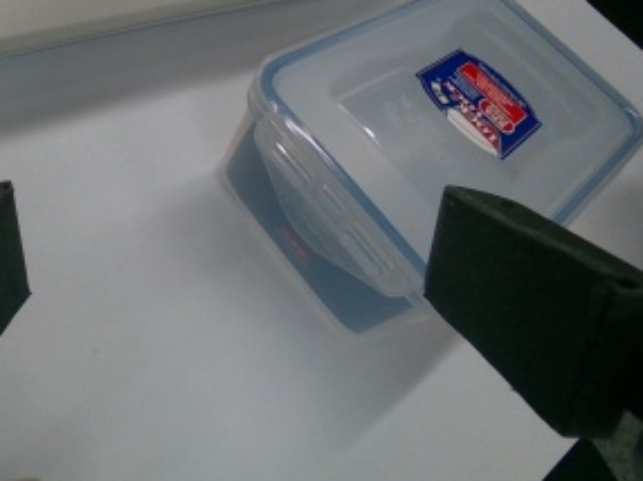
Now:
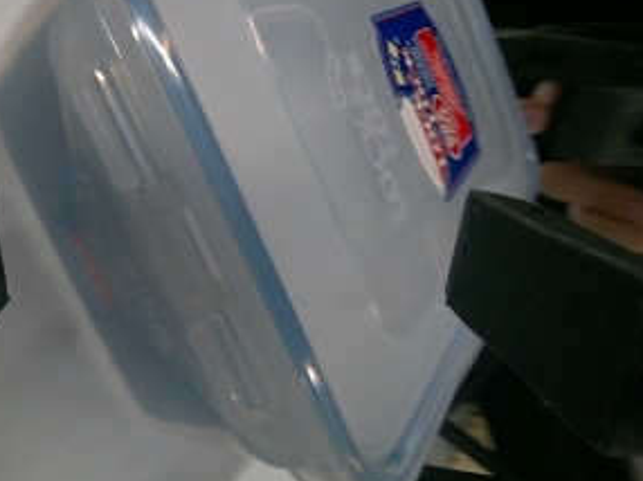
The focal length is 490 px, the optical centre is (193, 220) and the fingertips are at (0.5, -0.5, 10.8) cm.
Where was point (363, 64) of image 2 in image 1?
[412, 100]
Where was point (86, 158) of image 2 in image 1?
[280, 182]
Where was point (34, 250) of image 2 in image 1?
[261, 246]
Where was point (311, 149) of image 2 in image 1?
[384, 150]
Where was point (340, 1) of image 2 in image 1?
[390, 74]
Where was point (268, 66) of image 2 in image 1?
[352, 119]
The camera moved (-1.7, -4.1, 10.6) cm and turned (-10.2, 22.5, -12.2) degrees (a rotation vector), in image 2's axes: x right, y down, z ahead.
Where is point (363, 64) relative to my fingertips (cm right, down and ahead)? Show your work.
In image 1: (412, 100)
Lens distortion: small
Without the rotation = (412, 100) rotated by (10.2, -22.5, 12.2) degrees = (241, 47)
Disparity in x = 241 - 363 = -122 px
Pixels from centre = 241 - 193 = 48 px
Depth = (focal length * move right - pixels from centre * move ahead) / disparity = (490 * (-1.7) - 48 * 10.6) / (-122) = (-833 - 508.8) / (-122) = -1341.8 / (-122) = 11.0 cm
Right of the camera = (x - centre x) * depth / focal length = (363 - 193) * 11.0 / 490 = 3.8 cm
Down from the camera = (y - centre y) * depth / focal length = (64 - 220) * 11.0 / 490 = -3.5 cm
From the fingertips = (right, down, depth) - fingertips = (3.8, -3.5, 11.0) - (0.5, -0.5, 10.8) = (3.3, -3.0, 0.2) cm
Between the fingers? no
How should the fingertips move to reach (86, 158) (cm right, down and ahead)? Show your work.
In image 1: (280, 182)
Lens distortion: small
Without the rotation = (280, 182) rotated by (10.2, -22.5, 12.2) degrees = (102, 90)
Disparity in y = 90 - 158 = -68 px
Pixels from centre = 90 - 220 = -130 px
Depth = (focal length * move down - pixels from centre * move ahead) / disparity = (490 * (-4.1) - (-130) * 10.6) / (-68) = (-2009 - (-1378)) / (-68) = -631 / (-68) = 9.3 cm
Right of the camera = (x - centre x) * depth / focal length = (86 - 193) * 9.3 / 490 = -2.0 cm
Down from the camera = (y - centre y) * depth / focal length = (158 - 220) * 9.3 / 490 = -1.2 cm
From the fingertips = (right, down, depth) - fingertips = (-2.0, -1.2, 9.3) - (0.5, -0.5, 10.8) = (-2.5, -0.7, -1.5) cm
Between the fingers? maybe
